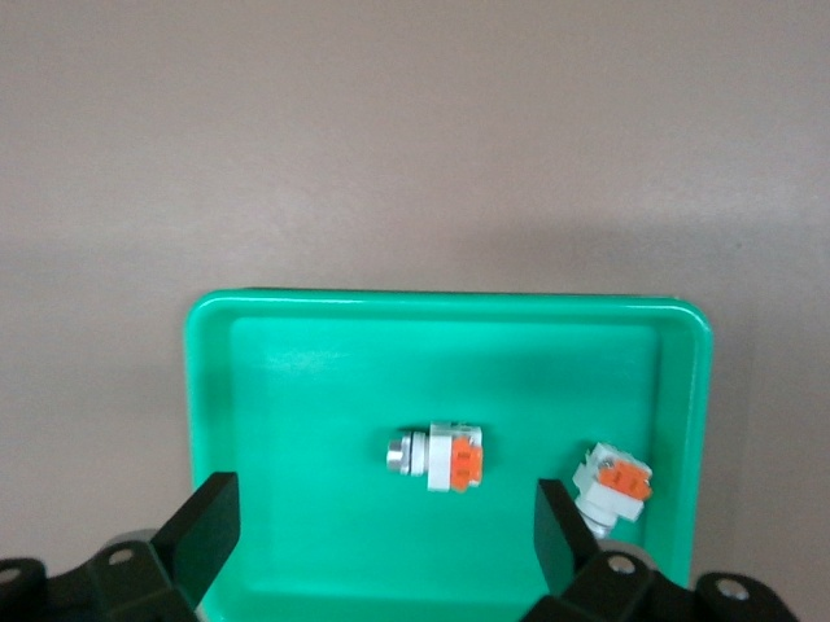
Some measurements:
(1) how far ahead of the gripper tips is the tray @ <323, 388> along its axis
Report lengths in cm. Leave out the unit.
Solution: 18.6
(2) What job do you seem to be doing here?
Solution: Picking small parts from a tray
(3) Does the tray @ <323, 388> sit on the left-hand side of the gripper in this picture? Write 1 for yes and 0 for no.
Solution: 1
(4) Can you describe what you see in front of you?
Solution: Two small white and orange parts with silvery ends lie in a green tray on a plain greyish surface, with black gripper fingers at the bottom of the view.
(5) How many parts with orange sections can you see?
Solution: There are two parts with orange sections.
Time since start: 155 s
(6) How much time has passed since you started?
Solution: 155 seconds have passed since the start.
